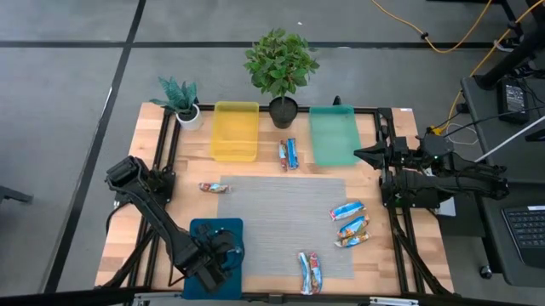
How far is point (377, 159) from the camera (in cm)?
75.2
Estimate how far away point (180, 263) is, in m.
0.629
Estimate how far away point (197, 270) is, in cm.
66.4
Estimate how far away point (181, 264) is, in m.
0.631
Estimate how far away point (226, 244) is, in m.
0.766
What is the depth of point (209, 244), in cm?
75.6
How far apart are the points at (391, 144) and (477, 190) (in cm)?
37.0
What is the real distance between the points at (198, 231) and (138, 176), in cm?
27.0
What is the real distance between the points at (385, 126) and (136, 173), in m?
0.689
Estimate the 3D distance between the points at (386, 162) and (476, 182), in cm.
35.6
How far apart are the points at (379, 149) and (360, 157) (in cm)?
5.6
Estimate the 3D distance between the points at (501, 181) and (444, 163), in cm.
19.8
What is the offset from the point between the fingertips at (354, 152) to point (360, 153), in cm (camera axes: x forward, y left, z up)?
-1.0, -1.4, -0.2
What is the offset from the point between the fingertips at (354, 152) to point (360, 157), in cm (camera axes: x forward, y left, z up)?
-0.1, -1.7, -1.5
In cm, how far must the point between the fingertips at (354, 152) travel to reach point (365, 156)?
3.3
